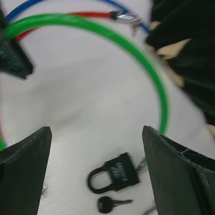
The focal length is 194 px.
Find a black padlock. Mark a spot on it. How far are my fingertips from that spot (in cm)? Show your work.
Where the fingertips would meet: at (96, 129), depth ~ 15.0 cm
Black padlock: at (116, 173), depth ~ 33.2 cm
Forward = object depth - fingertip depth = 33.2 - 15.0 = 18.2 cm
Right of the fingertips ~ 3.2 cm
Down from the fingertips ~ 9.5 cm
Straight-line distance = sqrt(forward**2 + right**2 + down**2) = sqrt(18.2**2 + 3.2**2 + 9.5**2) = 20.8 cm
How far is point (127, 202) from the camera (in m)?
0.336
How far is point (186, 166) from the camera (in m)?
0.076
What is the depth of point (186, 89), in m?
0.431
